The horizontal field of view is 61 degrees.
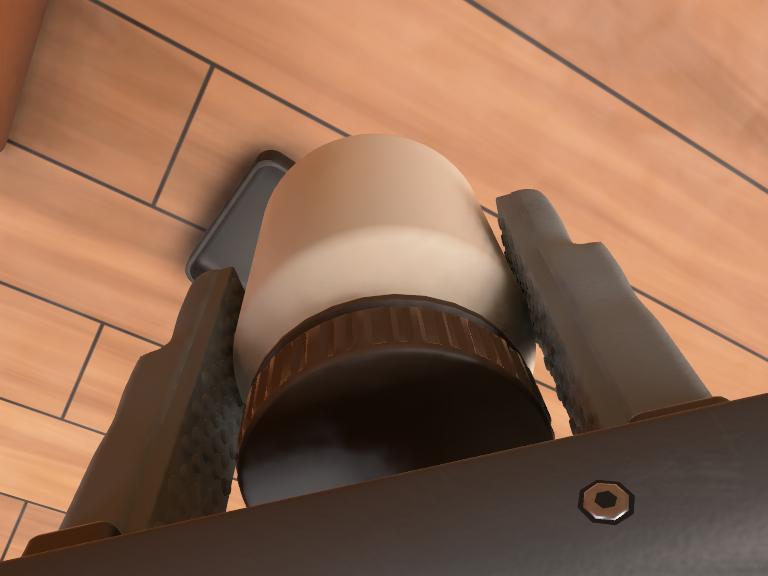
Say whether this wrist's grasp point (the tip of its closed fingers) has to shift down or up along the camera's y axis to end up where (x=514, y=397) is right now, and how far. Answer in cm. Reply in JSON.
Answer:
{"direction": "down", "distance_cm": 2.1}

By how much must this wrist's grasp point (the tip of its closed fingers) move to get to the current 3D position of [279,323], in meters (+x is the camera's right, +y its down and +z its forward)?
(-0.016, 0.011, -0.039)

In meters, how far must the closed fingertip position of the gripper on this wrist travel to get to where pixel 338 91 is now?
0.220

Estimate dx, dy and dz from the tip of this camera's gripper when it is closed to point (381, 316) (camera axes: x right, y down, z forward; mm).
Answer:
(2, 9, -53)

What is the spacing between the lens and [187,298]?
142mm

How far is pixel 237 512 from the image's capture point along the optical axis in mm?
68

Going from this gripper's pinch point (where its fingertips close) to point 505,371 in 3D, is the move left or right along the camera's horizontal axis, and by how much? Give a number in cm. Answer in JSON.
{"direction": "right", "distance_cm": 2.0}

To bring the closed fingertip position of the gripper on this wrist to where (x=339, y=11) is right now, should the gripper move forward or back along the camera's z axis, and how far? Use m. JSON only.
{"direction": "forward", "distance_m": 0.175}

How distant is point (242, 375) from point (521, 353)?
0.052 metres

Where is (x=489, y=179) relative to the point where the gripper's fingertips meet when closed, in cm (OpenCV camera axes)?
(6.3, -5.8, 22.5)

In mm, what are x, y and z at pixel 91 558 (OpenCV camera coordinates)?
(-30, 28, 68)

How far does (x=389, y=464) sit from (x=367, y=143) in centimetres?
8.2

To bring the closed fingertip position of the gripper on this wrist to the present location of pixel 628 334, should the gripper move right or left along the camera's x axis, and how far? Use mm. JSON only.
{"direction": "right", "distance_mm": 37}

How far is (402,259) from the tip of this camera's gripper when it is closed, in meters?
0.041

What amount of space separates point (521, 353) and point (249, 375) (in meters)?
0.050

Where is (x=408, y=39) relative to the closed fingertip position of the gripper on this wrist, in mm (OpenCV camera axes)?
(15, -122, 184)

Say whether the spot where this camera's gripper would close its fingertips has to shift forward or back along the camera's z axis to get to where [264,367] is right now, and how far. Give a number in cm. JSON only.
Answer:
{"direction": "back", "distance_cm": 4.4}

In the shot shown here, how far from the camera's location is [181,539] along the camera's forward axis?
0.067m

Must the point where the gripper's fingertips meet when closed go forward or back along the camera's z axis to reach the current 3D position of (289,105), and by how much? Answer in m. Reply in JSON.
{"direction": "forward", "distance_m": 0.198}

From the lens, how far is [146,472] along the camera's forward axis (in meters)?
0.097
